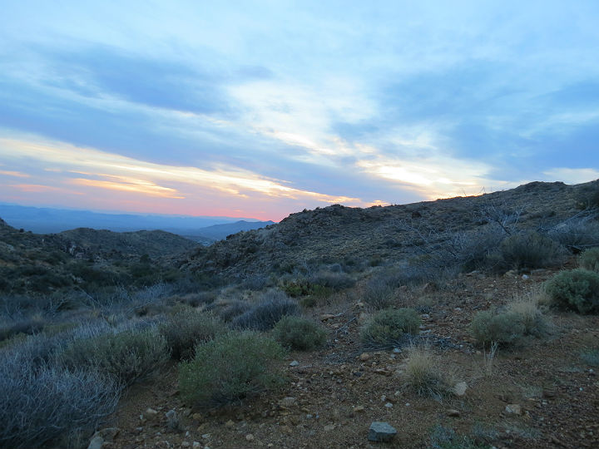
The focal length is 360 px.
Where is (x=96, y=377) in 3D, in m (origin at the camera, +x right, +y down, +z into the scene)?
(-2.12, 1.61, 3.73)

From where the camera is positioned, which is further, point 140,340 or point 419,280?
point 419,280

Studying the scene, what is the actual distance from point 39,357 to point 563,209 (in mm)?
24877

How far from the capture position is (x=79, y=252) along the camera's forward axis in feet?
108

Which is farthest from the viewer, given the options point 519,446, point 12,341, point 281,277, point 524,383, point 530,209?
point 530,209

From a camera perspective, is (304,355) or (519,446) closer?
(519,446)

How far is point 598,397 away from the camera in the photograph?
3156mm

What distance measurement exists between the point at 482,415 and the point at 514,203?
2906cm

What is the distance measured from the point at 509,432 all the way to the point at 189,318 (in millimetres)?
4212

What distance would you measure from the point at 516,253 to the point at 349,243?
17134mm

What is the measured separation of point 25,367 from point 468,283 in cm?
748

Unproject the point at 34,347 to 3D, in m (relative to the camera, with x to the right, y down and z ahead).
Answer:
(-3.78, 1.75, 5.07)

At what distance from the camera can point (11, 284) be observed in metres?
17.7

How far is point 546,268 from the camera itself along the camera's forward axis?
748 centimetres

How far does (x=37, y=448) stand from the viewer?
282 cm

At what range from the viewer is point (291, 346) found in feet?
17.4

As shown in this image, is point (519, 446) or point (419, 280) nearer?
point (519, 446)

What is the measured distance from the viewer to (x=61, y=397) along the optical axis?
3.11 metres

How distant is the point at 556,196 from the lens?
26.7 meters

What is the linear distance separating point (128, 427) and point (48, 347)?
8.84 feet

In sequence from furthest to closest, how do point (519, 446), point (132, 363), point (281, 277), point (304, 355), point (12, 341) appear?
1. point (281, 277)
2. point (12, 341)
3. point (304, 355)
4. point (132, 363)
5. point (519, 446)

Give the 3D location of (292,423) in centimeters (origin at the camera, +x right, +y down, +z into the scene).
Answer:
(-6, 178, 318)

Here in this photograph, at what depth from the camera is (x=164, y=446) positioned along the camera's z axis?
2936 millimetres
